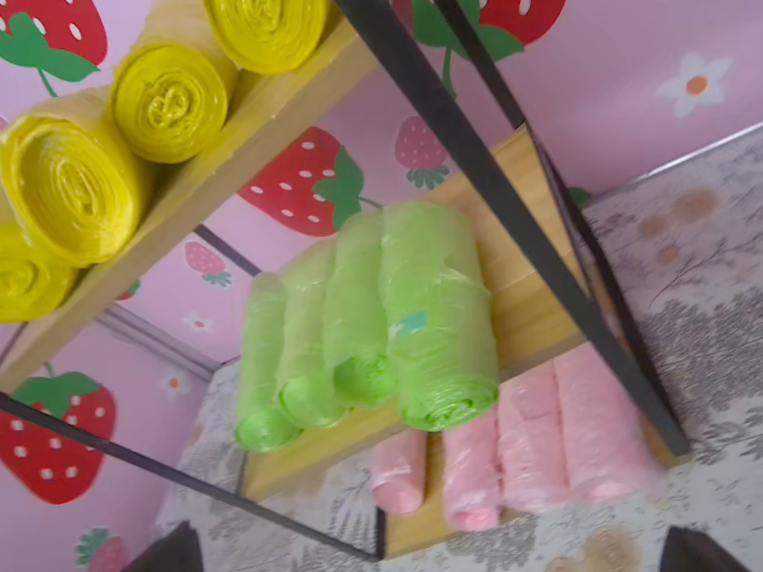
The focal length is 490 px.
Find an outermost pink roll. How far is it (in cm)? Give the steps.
Position in the image: (399, 457)
Endpoints: (371, 470), (425, 473)
Span in the image = sqrt((425 - 371)**2 + (473 - 470)**2) = 54 px
Physical span ~ 4.9 cm
Depth = focal length * physical span / span in the image = 490 * 4.9 / 54 = 44.5 cm
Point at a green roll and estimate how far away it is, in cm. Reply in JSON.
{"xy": [442, 352], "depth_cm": 25.4}
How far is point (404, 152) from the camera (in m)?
0.581
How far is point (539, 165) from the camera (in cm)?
35.6
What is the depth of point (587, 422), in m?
0.360
